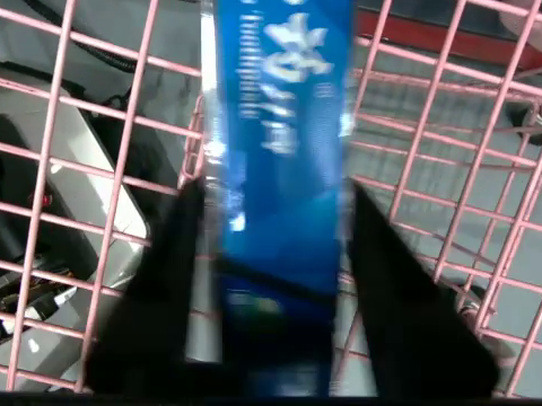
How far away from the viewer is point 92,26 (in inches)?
27.02

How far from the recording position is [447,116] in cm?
70.8

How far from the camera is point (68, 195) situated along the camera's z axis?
0.496 metres

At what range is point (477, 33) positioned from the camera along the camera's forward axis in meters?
0.596

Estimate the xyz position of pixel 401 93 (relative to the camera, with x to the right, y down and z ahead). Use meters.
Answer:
(0.232, -0.196, 0.678)

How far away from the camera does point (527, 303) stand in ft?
2.613

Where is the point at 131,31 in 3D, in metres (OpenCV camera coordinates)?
(-0.268, -0.331, 0.685)

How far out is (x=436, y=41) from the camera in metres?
0.625

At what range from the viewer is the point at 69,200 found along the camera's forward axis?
1.630 ft

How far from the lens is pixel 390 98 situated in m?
0.679

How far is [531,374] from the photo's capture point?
2.706 ft
